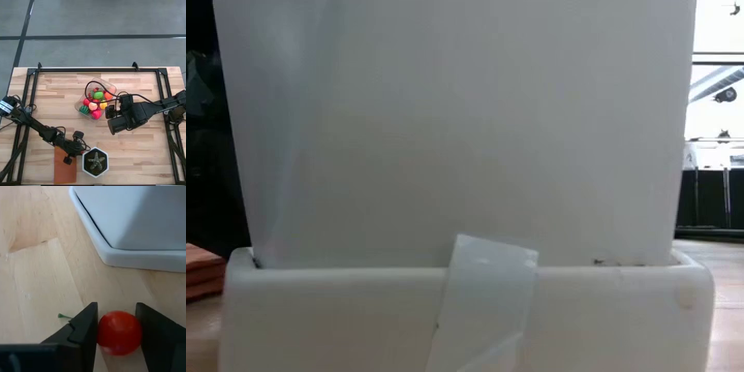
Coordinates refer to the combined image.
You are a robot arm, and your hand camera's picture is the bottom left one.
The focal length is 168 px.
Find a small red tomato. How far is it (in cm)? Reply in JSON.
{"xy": [119, 333], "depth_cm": 8.8}
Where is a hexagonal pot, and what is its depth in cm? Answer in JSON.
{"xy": [167, 228], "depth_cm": 8.6}
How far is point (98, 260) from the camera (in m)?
0.133
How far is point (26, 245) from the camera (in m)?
0.143
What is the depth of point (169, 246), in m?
0.102
